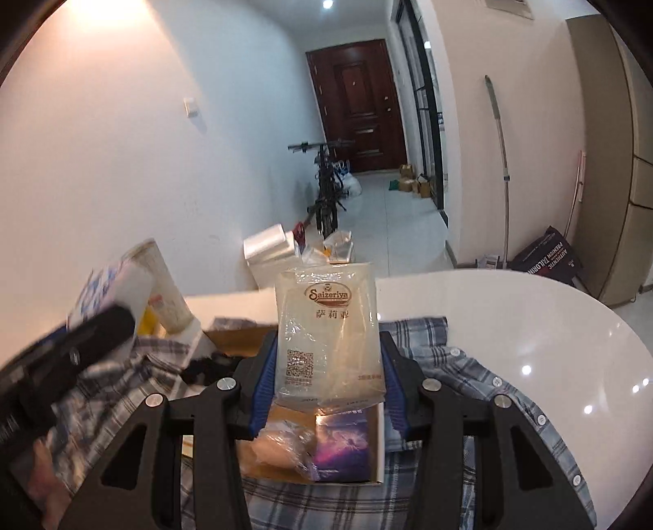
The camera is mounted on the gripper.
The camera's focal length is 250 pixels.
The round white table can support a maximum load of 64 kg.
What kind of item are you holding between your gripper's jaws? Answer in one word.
Packet
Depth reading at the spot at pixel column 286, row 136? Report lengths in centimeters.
about 210 centimeters
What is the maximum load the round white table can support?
The round white table can support up to 64 kg.
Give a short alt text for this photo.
Gripper holding a packet above an open box
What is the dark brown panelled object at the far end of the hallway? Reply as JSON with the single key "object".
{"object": "door"}
